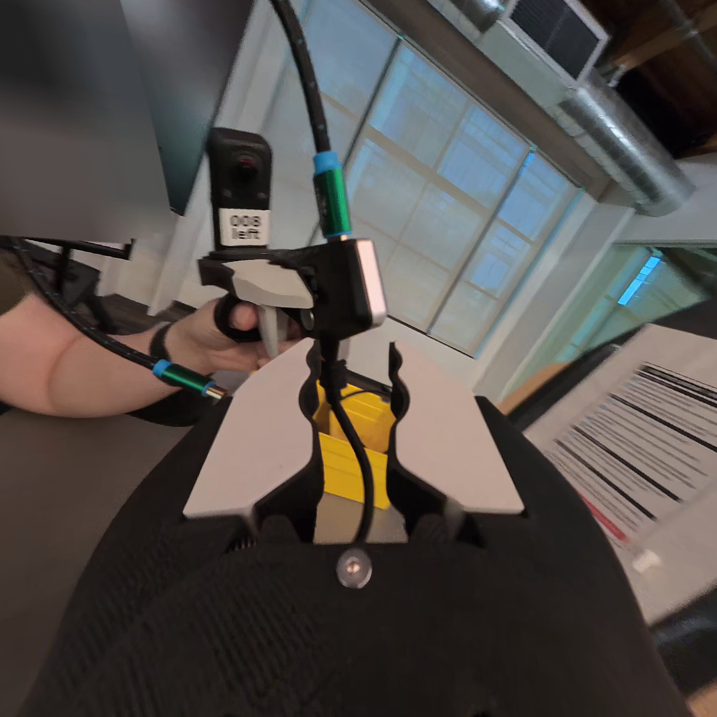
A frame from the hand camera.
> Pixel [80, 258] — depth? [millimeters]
2164 millimeters
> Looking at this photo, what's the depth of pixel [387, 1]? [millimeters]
2241 millimeters
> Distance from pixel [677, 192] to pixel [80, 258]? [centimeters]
464.5 centimeters
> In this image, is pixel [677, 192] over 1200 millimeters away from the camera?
yes
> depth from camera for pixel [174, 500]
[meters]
0.065 meters
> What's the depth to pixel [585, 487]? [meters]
0.324 meters
